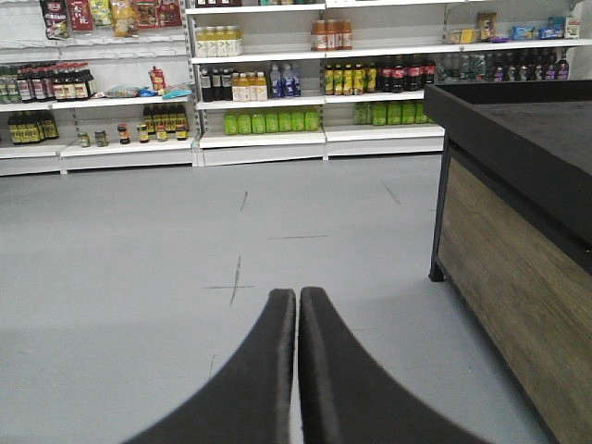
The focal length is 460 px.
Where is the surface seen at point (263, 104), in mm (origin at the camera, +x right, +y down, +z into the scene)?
(-205, -714, 3138)

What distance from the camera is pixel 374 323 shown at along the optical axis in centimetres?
157.2

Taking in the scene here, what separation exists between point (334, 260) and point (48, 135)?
258.3cm

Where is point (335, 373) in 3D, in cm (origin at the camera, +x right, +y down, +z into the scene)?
(0.7, 2.8, 7.7)

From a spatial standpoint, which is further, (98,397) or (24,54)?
(24,54)

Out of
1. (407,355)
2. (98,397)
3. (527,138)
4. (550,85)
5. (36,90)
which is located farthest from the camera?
(36,90)

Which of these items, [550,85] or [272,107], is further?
[272,107]

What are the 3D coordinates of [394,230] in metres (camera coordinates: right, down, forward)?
(0.489, 0.110, 2.206)

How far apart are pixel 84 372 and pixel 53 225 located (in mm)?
1244

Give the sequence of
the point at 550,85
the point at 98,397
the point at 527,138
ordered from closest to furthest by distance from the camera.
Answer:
the point at 527,138 → the point at 98,397 → the point at 550,85

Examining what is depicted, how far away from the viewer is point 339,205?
2.508m

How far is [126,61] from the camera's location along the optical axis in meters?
3.314

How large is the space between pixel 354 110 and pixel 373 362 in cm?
350.8

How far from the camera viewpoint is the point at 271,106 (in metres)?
3.314

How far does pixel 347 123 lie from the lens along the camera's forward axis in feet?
11.667

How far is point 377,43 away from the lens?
3.321m

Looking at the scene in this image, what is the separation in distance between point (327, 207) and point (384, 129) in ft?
3.688

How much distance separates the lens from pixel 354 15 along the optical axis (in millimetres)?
3227

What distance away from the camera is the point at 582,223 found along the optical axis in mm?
788

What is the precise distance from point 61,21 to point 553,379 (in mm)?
3418

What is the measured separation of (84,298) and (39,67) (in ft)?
7.016

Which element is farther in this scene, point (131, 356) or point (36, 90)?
point (36, 90)

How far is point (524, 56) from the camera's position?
320.4 cm
